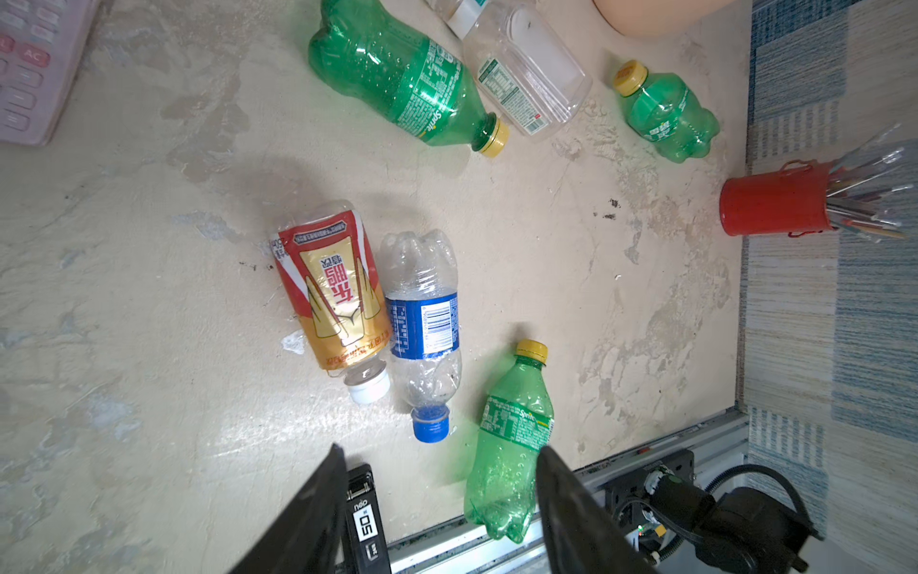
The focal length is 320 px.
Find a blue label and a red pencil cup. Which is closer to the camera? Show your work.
Blue label: at (425, 321), depth: about 23.1 cm
Red pencil cup: at (776, 202), depth: about 46.8 cm
Comparison: 23.1 < 46.8
Closer: blue label
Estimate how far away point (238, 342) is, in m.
0.227
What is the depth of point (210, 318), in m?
0.220
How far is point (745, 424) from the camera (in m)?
0.593
